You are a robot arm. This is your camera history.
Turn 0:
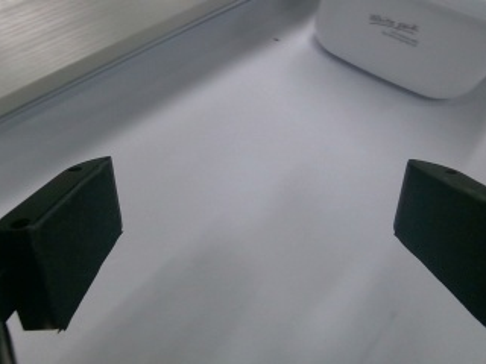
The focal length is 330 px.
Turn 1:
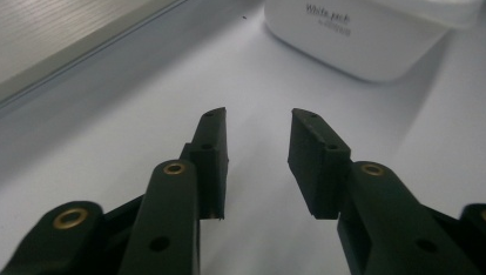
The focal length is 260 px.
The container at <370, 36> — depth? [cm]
15.2 centimeters
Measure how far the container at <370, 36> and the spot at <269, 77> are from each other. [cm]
6.5 centimeters
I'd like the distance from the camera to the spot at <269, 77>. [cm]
16.7 centimeters
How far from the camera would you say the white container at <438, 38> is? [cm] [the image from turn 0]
17.2 centimeters
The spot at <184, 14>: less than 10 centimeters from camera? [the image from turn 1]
no
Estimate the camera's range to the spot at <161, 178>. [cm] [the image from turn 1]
7.0 centimeters
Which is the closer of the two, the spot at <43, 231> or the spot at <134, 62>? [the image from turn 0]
the spot at <43, 231>
